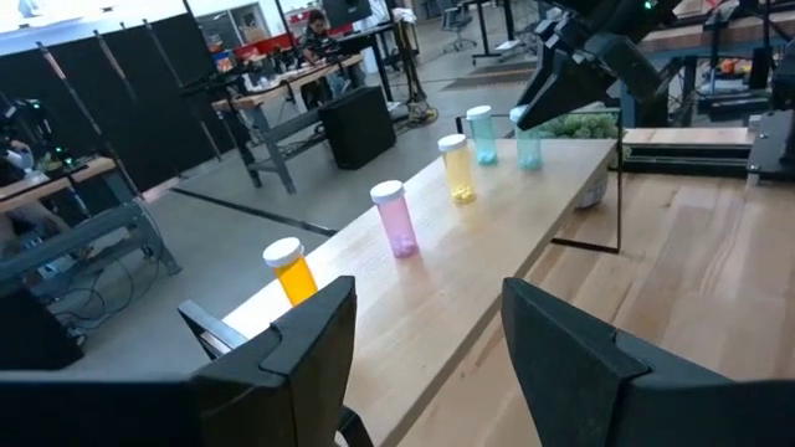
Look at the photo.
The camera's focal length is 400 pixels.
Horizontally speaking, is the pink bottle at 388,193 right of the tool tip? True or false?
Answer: false
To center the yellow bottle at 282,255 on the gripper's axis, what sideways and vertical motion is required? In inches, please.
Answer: left: 3.5 inches, down: 2.2 inches
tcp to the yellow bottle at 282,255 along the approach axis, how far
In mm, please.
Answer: around 151 millimeters
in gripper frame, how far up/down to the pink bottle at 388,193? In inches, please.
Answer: down: 1.0 inches
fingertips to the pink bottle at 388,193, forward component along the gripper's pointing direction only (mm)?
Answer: around 205 millimeters
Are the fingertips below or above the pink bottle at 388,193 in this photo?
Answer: below
